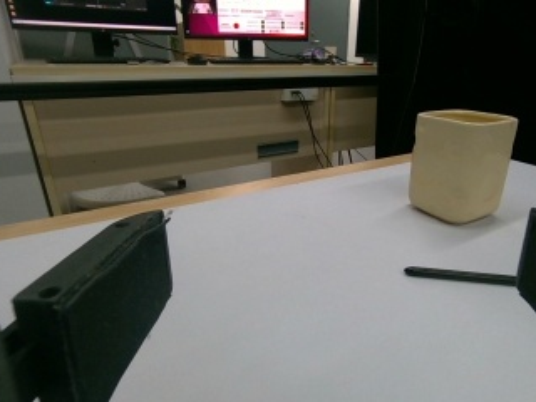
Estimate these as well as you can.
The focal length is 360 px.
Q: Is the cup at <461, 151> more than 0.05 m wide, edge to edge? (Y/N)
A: Y
